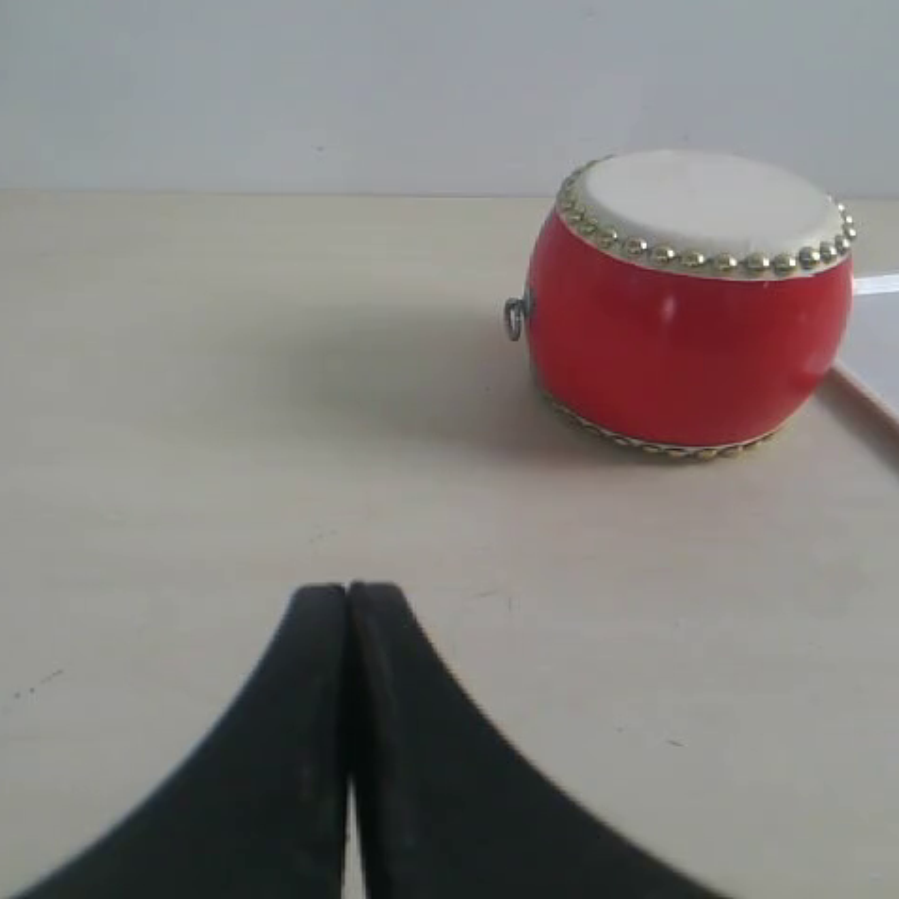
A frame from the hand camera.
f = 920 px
Would the hand remain short of the drum at <683, 310> following a 20 centimetres forward move along its axis? Reply YES or NO.
=> YES
Is the drum at <683, 310> leftwards compared to the claw? Reply YES or NO.
=> NO
